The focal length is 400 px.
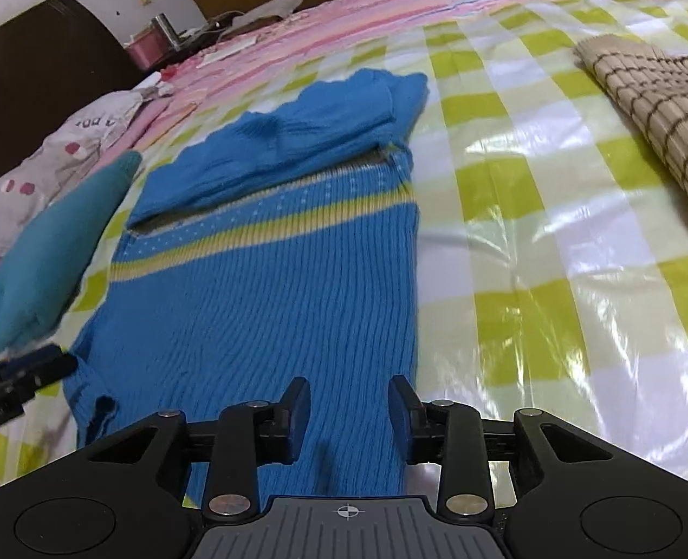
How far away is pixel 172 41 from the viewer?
140.1 cm

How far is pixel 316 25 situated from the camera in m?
0.85

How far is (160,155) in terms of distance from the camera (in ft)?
1.97

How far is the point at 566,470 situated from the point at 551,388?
0.12 m

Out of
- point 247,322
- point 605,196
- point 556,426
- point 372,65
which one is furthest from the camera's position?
point 372,65

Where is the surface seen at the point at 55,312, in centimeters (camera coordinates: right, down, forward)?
(-35.0, 3.8, 39.8)

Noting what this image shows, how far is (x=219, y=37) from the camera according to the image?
4.547ft

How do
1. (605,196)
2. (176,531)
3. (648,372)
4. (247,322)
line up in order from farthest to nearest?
1. (247,322)
2. (605,196)
3. (648,372)
4. (176,531)

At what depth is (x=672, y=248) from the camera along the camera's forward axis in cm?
17.1

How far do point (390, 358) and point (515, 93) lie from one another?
0.873 ft

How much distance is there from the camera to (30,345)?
1.360 ft

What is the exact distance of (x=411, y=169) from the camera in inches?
11.72

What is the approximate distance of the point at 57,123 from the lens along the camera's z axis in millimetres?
1009

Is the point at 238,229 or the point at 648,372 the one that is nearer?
the point at 648,372

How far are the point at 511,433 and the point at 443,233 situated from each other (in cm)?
17.9

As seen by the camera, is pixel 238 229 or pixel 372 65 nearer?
pixel 238 229

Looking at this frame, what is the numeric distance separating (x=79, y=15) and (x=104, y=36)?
157mm

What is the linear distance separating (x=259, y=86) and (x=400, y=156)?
0.48 metres

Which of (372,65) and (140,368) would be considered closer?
(140,368)

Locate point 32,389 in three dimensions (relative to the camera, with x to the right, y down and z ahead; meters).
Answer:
(-0.211, 0.073, 0.205)

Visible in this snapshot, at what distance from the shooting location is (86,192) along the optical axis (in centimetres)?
48.4

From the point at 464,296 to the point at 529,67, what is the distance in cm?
27.4

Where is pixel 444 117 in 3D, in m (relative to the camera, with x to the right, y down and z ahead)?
(0.087, -0.142, 0.325)
